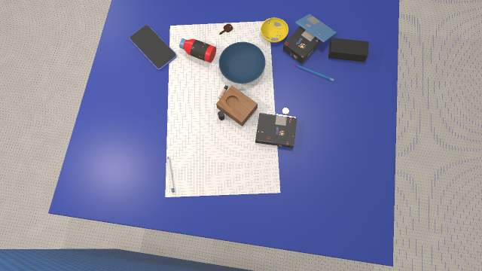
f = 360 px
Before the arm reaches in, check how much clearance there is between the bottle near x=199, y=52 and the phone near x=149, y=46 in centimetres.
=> 2
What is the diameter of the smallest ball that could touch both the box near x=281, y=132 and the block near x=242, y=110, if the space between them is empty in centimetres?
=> 2
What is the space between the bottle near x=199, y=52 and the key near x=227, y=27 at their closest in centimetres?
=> 6
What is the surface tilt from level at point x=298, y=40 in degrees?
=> 0
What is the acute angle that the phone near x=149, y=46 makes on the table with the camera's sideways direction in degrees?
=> 48
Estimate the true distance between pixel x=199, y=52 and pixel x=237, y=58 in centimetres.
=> 12
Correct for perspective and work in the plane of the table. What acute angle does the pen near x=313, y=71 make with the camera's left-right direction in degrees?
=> 25
